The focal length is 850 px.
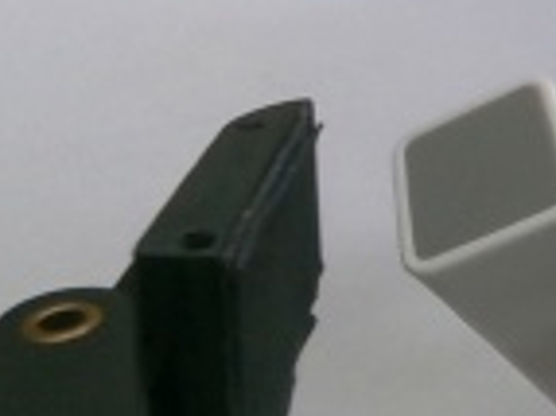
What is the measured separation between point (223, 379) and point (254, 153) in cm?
2.6

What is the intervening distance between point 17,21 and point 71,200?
88mm

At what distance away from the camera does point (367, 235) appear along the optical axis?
0.308 meters

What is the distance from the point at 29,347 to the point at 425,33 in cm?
37.4

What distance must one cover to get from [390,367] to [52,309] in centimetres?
20.7

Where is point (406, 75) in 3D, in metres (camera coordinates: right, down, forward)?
(0.060, -0.061, 0.387)

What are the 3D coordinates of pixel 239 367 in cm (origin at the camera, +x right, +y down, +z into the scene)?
(-0.3, 1.4, 7.8)

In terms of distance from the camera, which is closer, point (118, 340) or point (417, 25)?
point (118, 340)

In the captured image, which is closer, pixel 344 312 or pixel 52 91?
pixel 344 312

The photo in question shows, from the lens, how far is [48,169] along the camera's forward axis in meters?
0.285

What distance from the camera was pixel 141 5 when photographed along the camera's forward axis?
35.8 centimetres

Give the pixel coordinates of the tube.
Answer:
(550, 246)

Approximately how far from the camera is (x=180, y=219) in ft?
0.269

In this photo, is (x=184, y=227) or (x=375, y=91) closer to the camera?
(x=184, y=227)

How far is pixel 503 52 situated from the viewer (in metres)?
0.433

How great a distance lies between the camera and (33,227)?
0.880 ft

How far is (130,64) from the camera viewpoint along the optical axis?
13.01 inches

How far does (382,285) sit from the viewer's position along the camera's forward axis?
294mm
